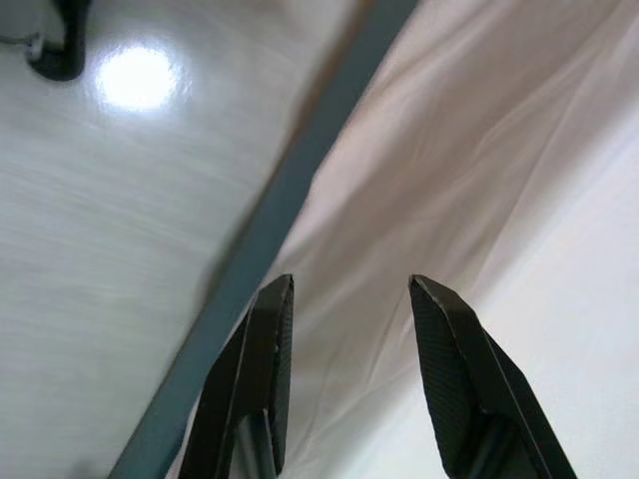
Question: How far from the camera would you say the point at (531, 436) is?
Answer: About 6.4 cm.

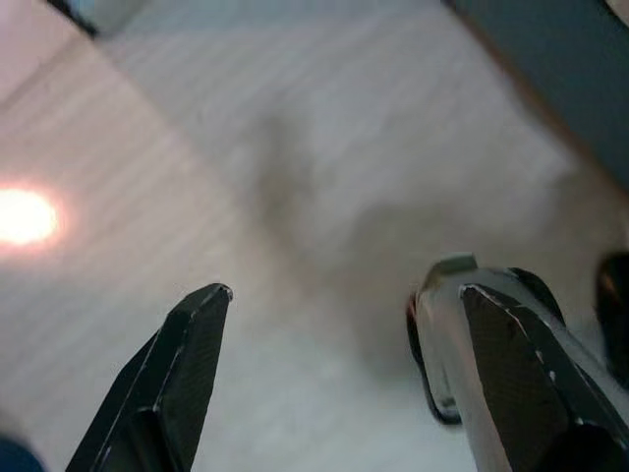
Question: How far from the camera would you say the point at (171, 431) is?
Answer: About 7.2 cm.

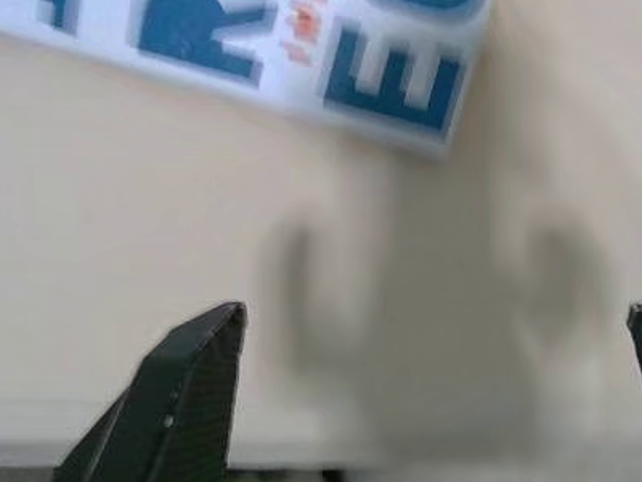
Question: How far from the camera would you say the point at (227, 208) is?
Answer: About 20.1 cm.

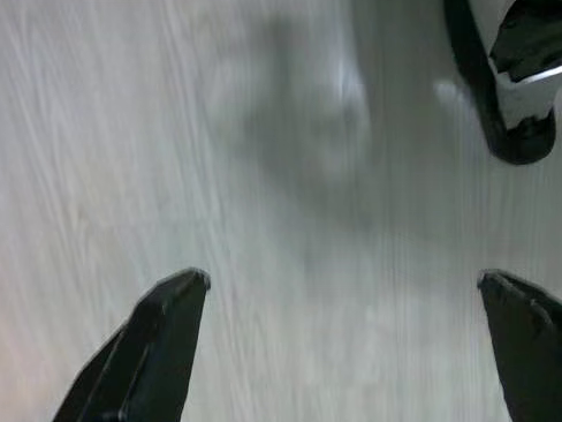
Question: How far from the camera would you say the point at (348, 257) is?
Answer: About 55.6 cm.

